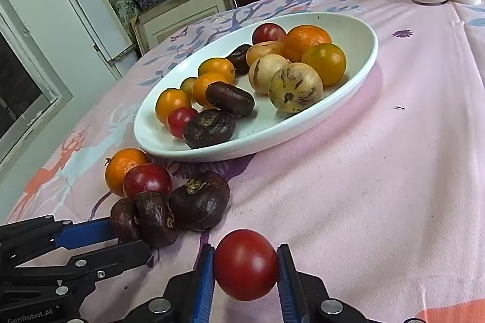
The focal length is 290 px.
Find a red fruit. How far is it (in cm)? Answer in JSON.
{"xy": [268, 31], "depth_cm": 29.4}
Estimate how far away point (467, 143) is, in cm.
14.1
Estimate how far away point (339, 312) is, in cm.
7.4
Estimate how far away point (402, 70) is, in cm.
21.9
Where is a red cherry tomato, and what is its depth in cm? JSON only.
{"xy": [245, 263], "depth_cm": 10.7}
